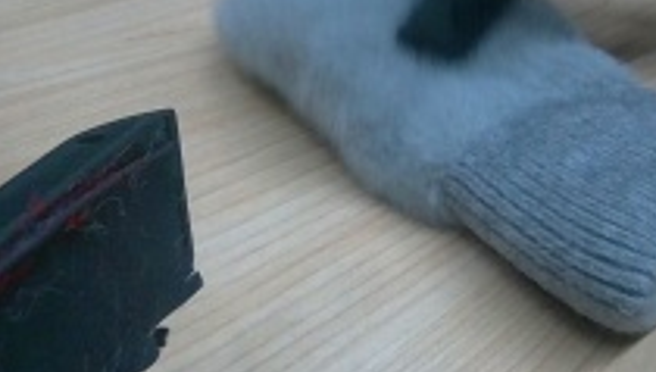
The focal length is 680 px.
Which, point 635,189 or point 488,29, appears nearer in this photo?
point 635,189

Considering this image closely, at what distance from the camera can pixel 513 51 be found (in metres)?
0.205

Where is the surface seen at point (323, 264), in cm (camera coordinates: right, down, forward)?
(0.0, 2.0, 18.3)

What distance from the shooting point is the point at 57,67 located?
0.272m

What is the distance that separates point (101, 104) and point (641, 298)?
189 millimetres

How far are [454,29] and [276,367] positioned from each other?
0.105m

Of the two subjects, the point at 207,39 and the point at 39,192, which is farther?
the point at 207,39

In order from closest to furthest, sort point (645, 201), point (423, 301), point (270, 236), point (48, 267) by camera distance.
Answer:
point (48, 267) < point (645, 201) < point (423, 301) < point (270, 236)

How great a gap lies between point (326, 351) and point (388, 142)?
6.3cm

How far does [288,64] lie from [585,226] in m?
0.116

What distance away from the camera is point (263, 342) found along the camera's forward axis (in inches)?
6.53

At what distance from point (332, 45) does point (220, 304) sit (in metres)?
0.085

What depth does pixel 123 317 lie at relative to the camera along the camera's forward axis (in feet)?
0.274

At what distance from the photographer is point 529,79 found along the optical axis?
19.6 cm

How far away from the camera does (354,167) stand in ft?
0.685

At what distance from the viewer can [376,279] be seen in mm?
178

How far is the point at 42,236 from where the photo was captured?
2.71 inches

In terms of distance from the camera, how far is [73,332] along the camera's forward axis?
0.075 metres

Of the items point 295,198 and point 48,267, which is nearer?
point 48,267

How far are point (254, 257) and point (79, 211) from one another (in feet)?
0.376

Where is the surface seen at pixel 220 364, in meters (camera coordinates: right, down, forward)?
(-0.023, 0.039, 0.162)

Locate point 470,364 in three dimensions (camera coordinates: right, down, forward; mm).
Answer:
(33, 40, 155)

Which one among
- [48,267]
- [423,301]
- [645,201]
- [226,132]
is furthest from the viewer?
[226,132]
